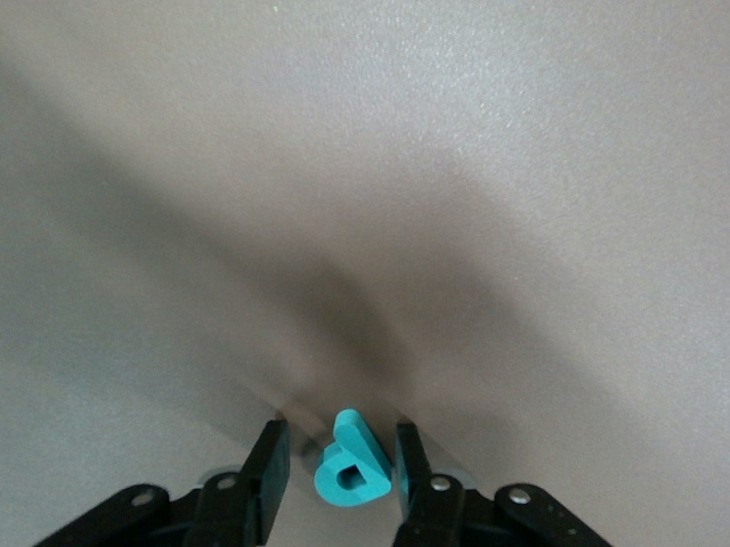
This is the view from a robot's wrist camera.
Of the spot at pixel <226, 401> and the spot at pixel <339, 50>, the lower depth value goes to the spot at pixel <339, 50>.
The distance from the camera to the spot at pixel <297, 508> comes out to 16.5 cm.
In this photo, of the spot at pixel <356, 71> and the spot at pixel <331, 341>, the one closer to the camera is the spot at pixel <356, 71>.
